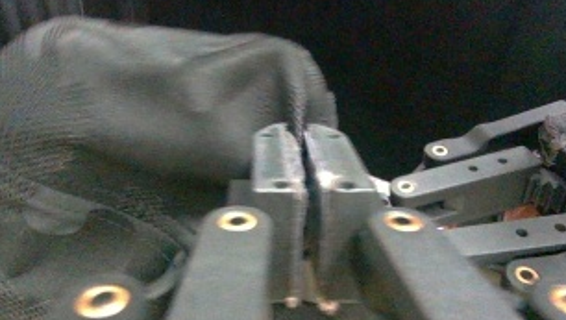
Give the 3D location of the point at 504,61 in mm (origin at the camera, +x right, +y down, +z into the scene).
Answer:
(475, -212, 884)

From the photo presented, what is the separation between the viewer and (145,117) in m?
0.11

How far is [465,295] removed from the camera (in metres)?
0.06

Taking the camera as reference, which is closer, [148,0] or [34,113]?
[34,113]

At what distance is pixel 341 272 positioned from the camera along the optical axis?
85 millimetres

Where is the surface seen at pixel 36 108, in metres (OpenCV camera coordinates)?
(-0.067, -0.014, 0.104)

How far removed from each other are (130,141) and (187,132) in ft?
0.05

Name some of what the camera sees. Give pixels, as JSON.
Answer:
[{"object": "mesh cloth", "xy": [97, 126]}]

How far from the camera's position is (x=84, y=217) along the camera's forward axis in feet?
0.37

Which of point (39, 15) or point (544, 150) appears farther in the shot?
point (39, 15)

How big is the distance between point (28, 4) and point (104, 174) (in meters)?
2.52

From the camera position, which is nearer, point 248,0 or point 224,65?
point 224,65

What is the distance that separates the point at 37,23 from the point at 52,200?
2.55 m

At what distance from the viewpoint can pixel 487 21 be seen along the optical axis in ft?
2.83

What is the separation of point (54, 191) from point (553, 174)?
0.525 feet

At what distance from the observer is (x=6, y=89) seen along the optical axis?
4.21 inches

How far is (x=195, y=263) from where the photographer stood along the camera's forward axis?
2.47 inches

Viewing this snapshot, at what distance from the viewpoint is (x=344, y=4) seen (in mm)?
1001
